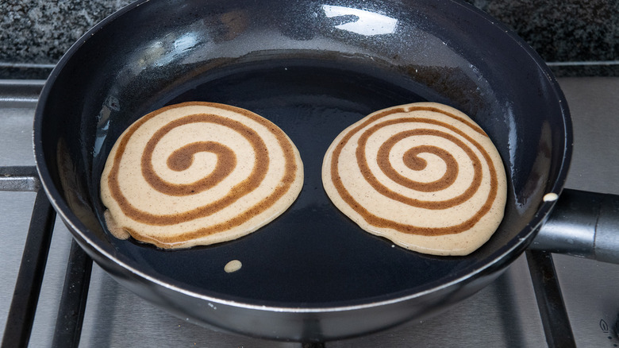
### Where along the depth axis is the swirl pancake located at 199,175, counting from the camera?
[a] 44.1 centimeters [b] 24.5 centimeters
a

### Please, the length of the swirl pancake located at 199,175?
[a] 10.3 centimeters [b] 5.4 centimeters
a

